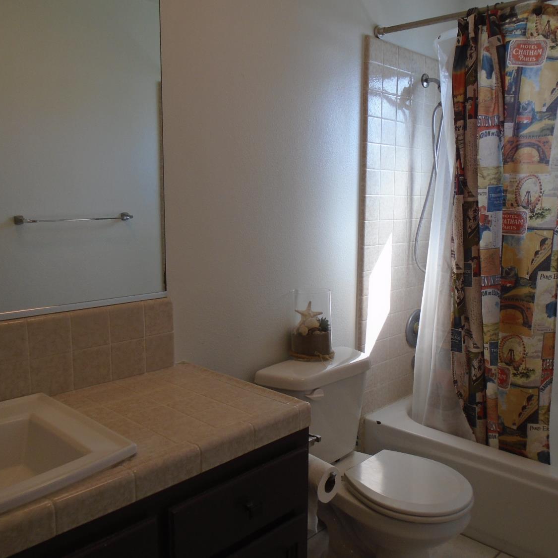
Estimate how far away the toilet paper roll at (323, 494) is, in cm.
155.6
